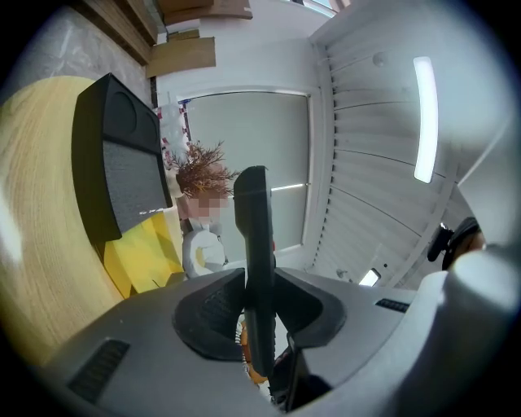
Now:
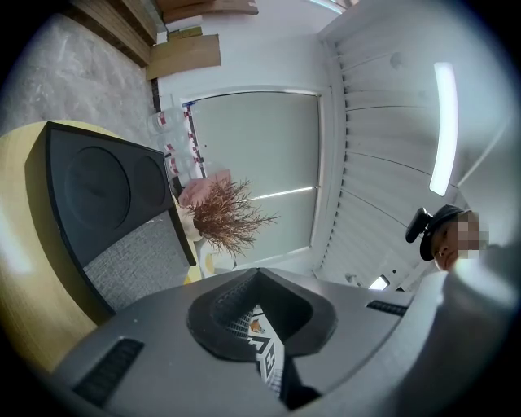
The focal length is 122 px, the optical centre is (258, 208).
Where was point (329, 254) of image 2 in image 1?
[321, 252]
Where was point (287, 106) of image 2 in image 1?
[278, 106]
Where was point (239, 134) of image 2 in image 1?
[231, 131]
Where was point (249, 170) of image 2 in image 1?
[240, 166]
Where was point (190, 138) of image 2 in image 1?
[184, 133]
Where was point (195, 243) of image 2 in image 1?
[184, 235]
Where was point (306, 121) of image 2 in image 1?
[296, 120]
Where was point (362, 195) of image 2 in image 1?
[351, 190]
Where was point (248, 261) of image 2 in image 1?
[239, 258]
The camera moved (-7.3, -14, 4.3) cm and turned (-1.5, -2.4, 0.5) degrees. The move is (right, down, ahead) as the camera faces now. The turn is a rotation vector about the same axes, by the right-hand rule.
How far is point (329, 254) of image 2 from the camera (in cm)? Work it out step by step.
Same point in image 1: (321, 252)
Lens distortion: too large to triangulate
Depth by eye ≈ 281.9 cm
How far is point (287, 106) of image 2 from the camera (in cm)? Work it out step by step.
Same point in image 1: (278, 106)
Lens distortion: too large to triangulate
Depth by eye ≈ 158.8 cm
